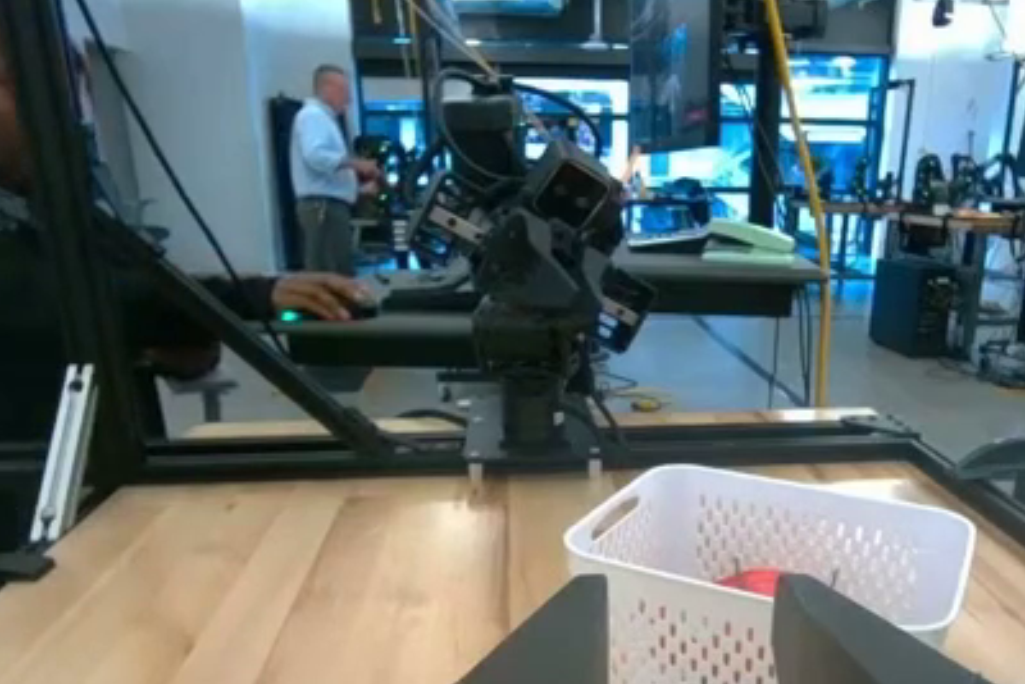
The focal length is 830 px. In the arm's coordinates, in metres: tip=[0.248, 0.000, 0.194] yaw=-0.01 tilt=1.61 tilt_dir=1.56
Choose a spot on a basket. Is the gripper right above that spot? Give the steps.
Basket: at (695, 526)
Spot straight below the gripper: below the image
Offset right in the image ≈ 0.035 m
Offset up in the image ≈ 0.400 m
Image right, in the arm's axes = (cos(yaw), sin(yaw)) = (cos(-0.01), sin(-0.01)) = (1.000, -0.010)
Image up, in the arm's axes = (-sin(yaw), cos(yaw)) = (0.010, 1.000)
Move = offset right × image right + offset up × image up = 0.035 × (1.000, -0.010) + 0.400 × (0.010, 1.000) = (0.039, 0.400) m
Goal = tip + move = (0.248, 0.000) + (0.039, 0.400) = (0.287, 0.400) m
Distance to move = √(0.039² + 0.400²) = 0.402 m
Lined up (within 0.02 m)? 0.402 ≥ 0.02, so no
